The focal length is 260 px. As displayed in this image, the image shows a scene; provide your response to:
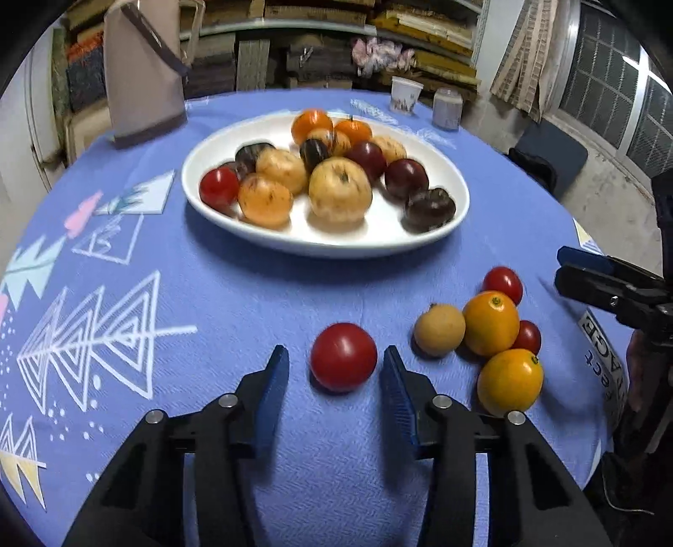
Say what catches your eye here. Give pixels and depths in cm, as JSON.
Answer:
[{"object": "tomato", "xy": [344, 357], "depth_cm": 10.6}, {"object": "cloth", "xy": [236, 295], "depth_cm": 14.8}]

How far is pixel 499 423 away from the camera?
0.06m

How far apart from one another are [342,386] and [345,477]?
0.04 meters

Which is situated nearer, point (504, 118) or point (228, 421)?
point (228, 421)

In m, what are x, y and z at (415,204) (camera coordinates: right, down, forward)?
(0.057, -0.060, 0.177)

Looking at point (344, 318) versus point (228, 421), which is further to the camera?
point (344, 318)

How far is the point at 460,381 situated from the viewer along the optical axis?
0.423 feet

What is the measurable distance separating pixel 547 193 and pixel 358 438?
20.61 inches

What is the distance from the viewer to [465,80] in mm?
1094

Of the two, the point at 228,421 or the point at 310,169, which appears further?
the point at 310,169

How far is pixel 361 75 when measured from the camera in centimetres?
104.9

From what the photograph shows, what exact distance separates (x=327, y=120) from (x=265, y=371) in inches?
10.28

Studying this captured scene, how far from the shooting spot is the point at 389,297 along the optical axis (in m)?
0.16

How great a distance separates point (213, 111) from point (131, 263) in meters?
0.42

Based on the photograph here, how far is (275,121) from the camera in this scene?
26.5 centimetres

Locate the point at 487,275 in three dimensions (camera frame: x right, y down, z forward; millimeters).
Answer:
(105, -8, 160)

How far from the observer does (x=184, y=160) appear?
256 mm

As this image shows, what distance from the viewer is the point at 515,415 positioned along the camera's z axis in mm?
62
